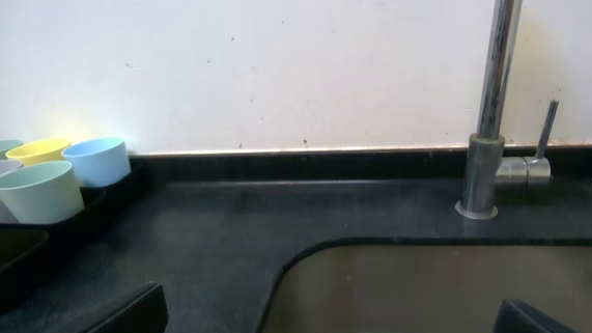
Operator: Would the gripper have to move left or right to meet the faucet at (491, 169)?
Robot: right
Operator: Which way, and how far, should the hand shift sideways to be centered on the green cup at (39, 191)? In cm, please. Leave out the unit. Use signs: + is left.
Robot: +32.7
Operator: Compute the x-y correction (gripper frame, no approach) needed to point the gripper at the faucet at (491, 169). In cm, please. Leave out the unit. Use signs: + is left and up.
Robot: [-17.4, -8.1]
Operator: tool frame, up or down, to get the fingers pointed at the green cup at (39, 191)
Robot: down
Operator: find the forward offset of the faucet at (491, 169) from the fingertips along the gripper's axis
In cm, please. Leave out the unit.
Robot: 27.5
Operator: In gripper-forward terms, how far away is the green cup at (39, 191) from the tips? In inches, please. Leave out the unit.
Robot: 10.0
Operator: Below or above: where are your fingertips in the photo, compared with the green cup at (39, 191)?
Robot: below
